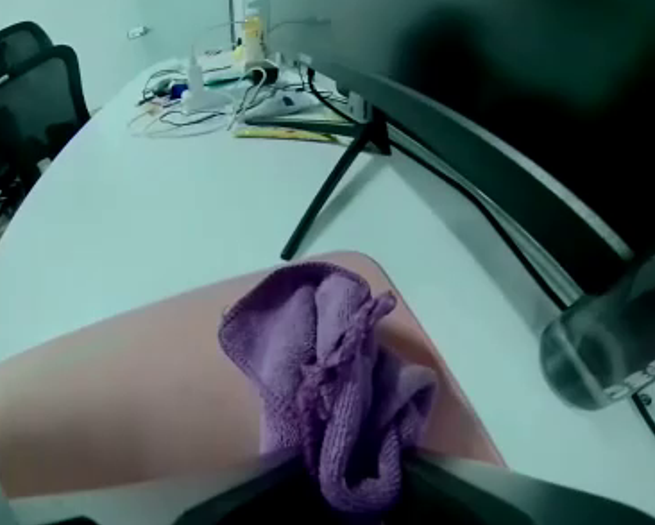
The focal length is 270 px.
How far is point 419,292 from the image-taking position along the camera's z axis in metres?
0.187

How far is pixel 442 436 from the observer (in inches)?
4.55

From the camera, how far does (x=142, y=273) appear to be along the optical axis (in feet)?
0.662

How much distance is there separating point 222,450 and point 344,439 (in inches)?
3.18

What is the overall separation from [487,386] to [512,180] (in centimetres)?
12.6

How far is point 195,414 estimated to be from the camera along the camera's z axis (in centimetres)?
12.7

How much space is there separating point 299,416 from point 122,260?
219 mm

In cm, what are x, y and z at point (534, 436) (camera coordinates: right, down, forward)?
(12.2, 9.9, 11.0)

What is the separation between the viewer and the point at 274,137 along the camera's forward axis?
1.236 ft

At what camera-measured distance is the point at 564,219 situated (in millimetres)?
58

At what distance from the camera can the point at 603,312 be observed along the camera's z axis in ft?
0.333

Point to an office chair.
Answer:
(20, 74)

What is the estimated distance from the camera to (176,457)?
4.33 inches

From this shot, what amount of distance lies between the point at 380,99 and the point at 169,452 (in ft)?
0.712

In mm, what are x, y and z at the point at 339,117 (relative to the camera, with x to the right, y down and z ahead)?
(15, -235, 425)

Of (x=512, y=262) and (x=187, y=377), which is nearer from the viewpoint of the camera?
(x=187, y=377)

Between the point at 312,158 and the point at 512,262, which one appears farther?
the point at 312,158

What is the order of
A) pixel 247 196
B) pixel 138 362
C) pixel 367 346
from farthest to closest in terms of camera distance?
1. pixel 247 196
2. pixel 138 362
3. pixel 367 346
